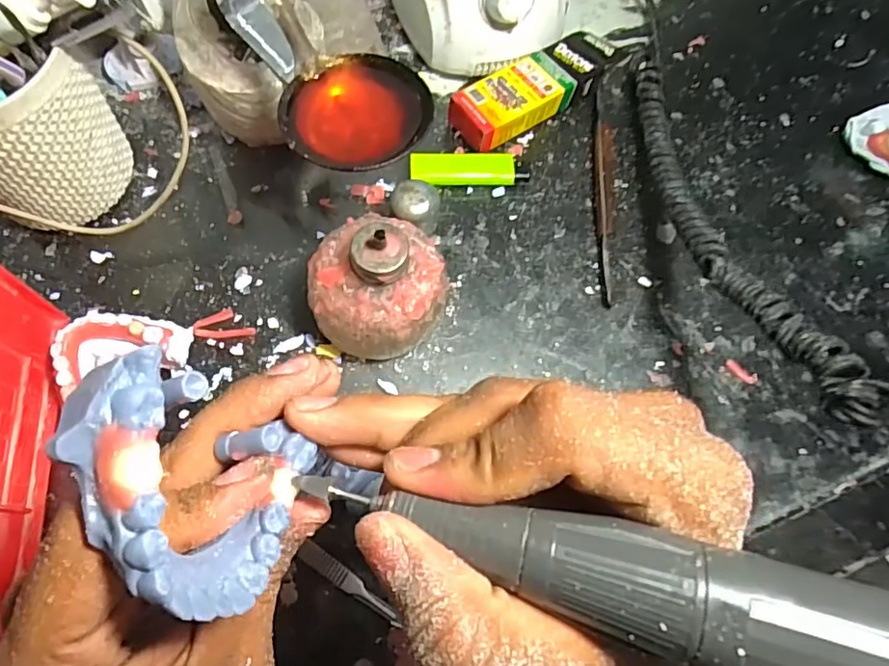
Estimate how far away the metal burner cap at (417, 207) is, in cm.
34.8
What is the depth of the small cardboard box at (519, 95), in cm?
38.6
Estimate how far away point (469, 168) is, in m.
0.36
